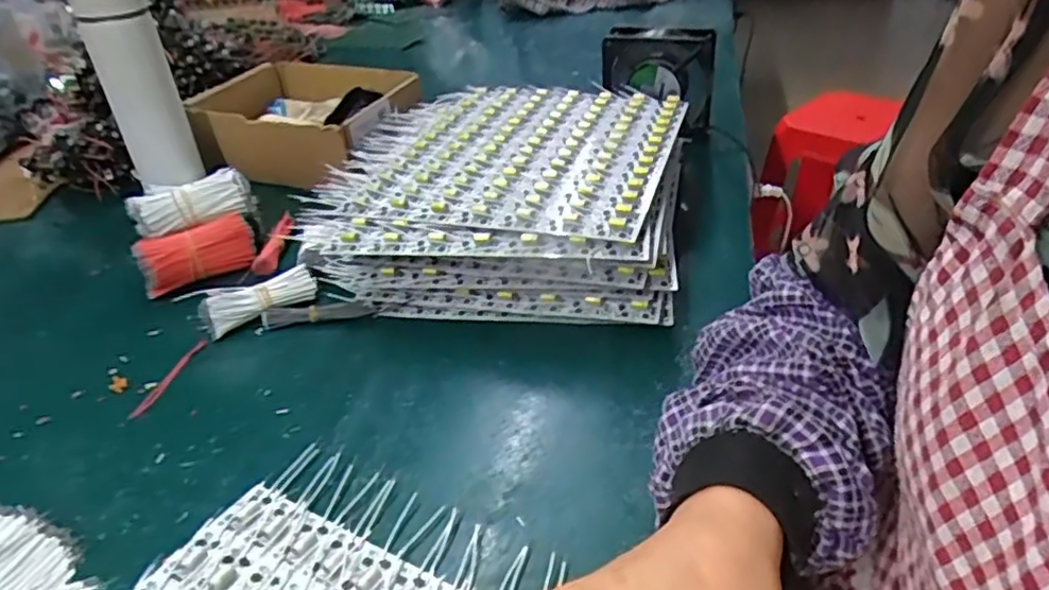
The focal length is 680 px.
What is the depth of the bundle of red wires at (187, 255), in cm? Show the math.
Opposite edges: (141, 272), (254, 233)
True size ~ 10.6 cm
Apparent size = sqrt((254 - 141)**2 + (272 - 233)**2) = 120 px
Depth = focal length * true size / apparent size = 680 * 10.6 / 120 = 60.1 cm
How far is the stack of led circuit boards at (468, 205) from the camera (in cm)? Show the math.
Opposite edges: (297, 198), (673, 207)
True size ~ 34.8 cm
Apparent size = sqrt((673 - 297)**2 + (207 - 198)**2) = 376 px
Depth = focal length * true size / apparent size = 680 * 34.8 / 376 = 62.9 cm
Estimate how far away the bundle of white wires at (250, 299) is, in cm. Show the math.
Opposite edges: (203, 322), (313, 276)
True size ~ 9.8 cm
Apparent size = sqrt((313 - 203)**2 + (322 - 276)**2) = 119 px
Depth = focal length * true size / apparent size = 680 * 9.8 / 119 = 56.0 cm
